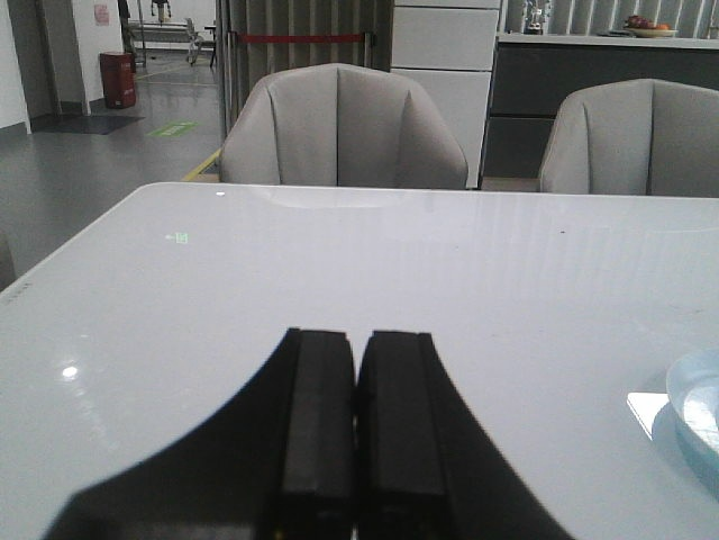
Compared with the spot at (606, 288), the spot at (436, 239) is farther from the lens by 11.6 centimeters.
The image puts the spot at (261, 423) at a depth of 8.1 centimeters.
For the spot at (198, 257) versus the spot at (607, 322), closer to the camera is the spot at (607, 322).
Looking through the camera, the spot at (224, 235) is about 69.2 centimeters away.
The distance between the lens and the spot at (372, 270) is 60.8 centimeters.
